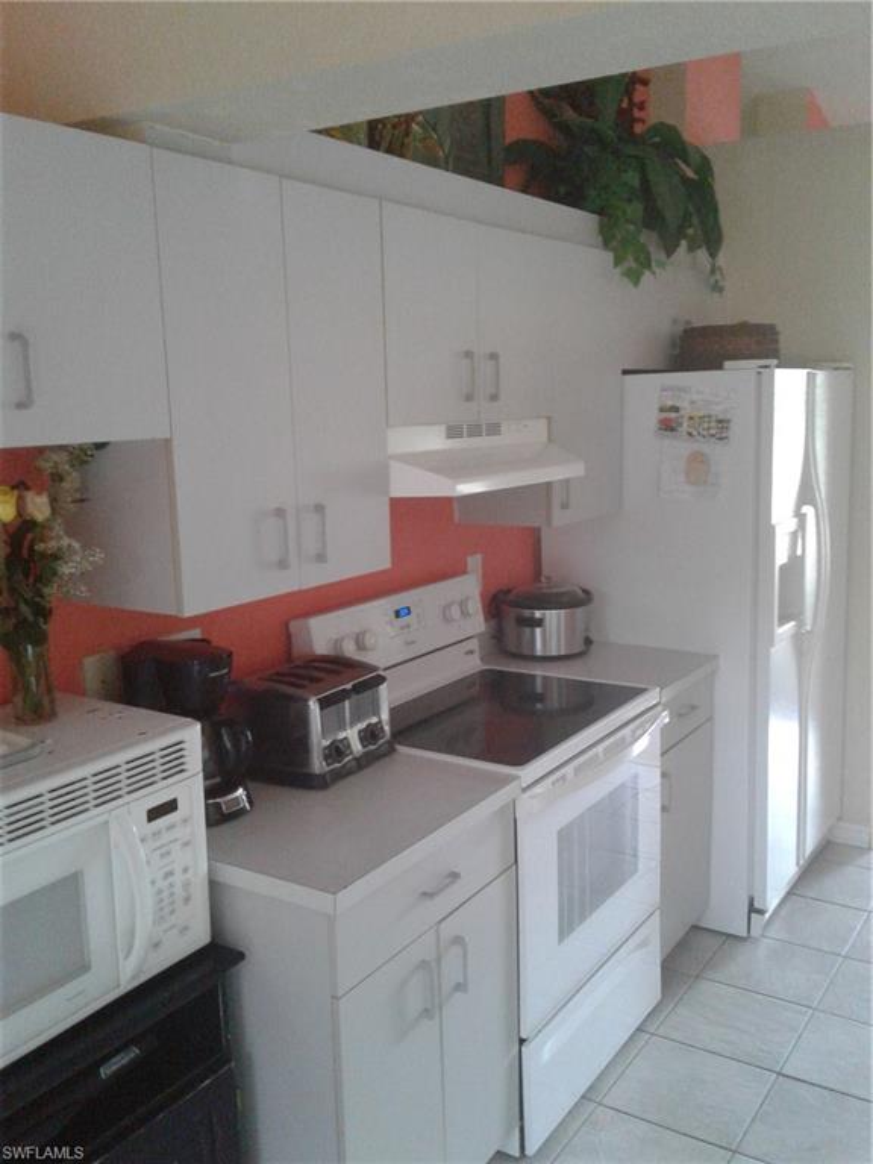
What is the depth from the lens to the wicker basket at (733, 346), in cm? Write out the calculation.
Edge pixels: (675, 351), (779, 342)
True size across the line of sight ≈ 32.6 cm
Size in the image = √((779 − 675)² + (351 − 342)²) = 104 px
Focal length ≈ 1110 px
Distance = focal length × true size / size in the image = 1110 × 32.6 / 104 = 347.9 cm
